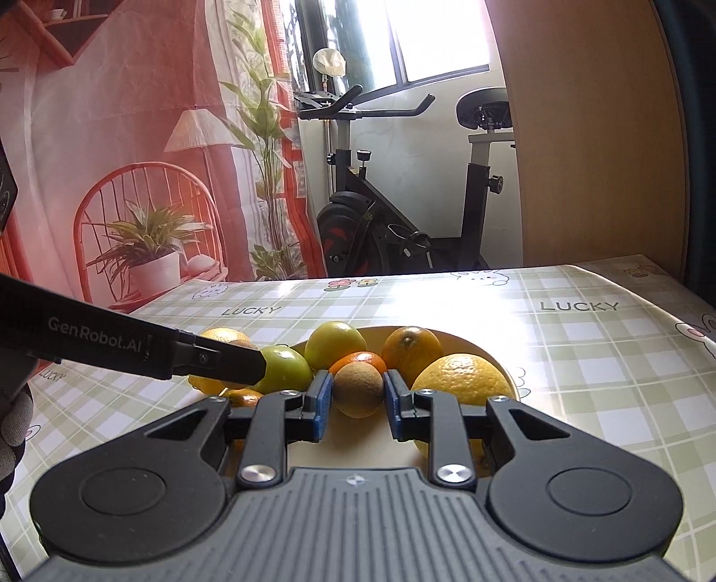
pixel (x=167, y=276) distance to camera (inches)	28.1
pixel (x=233, y=133) depth (inches)	33.6
3D distance between pixel (x=219, y=197) and pixel (x=370, y=215) (inches)	21.0
measured distance pixel (x=233, y=133) to pixel (x=167, y=276) (inches)	18.2
